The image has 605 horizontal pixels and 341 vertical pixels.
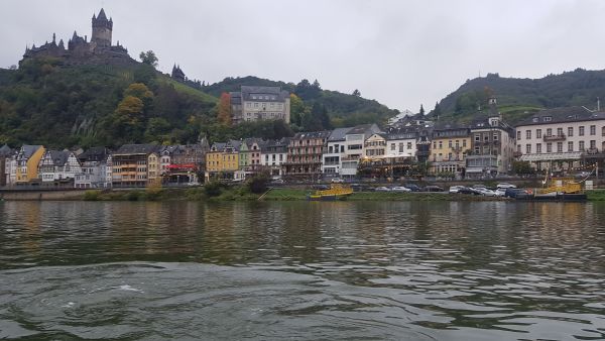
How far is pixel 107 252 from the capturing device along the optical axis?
23359 millimetres

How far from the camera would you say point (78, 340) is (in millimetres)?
10156

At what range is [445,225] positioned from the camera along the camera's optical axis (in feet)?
123

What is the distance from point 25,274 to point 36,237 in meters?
15.6

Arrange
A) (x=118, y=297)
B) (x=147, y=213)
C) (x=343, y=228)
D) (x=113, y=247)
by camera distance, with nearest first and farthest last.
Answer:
(x=118, y=297), (x=113, y=247), (x=343, y=228), (x=147, y=213)

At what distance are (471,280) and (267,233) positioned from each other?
17802 millimetres

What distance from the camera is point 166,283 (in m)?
15.6

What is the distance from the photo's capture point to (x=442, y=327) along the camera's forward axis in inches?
430

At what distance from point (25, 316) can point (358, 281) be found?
9.15m

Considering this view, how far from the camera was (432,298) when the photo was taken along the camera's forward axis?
13.7 m

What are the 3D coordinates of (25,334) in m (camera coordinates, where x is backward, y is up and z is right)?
(-10.60, -3.42, -5.78)

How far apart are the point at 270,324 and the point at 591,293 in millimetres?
9270

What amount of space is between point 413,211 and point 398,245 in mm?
30909

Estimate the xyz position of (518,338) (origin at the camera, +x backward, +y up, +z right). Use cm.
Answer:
(-1013, -335, 431)

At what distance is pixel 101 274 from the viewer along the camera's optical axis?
17203mm

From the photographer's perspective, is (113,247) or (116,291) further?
(113,247)

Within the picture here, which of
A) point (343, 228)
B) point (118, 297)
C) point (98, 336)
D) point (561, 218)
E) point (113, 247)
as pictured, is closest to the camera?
point (98, 336)

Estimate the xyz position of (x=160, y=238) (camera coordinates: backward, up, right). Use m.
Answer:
(-29.64, -3.97, -8.26)

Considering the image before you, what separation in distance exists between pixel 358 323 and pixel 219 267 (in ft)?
27.5

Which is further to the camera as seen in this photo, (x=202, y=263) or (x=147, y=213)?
(x=147, y=213)

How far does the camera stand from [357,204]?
7419cm

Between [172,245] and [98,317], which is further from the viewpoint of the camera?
[172,245]

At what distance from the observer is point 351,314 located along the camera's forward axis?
39.2ft
